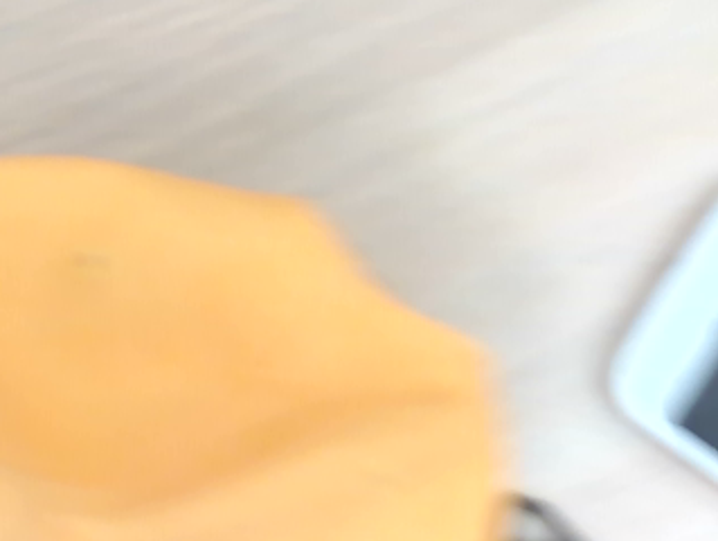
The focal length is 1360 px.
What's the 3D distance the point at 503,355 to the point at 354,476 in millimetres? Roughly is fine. Approximately 63mm
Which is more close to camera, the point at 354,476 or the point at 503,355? The point at 354,476
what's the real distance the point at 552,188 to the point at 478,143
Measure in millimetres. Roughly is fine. Approximately 20mm
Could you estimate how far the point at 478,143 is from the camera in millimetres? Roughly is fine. Approximately 321mm
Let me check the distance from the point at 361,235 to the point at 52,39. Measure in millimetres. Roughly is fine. Approximately 85mm
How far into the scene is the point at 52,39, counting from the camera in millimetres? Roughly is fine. Approximately 320mm
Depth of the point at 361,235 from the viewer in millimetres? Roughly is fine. Approximately 318mm
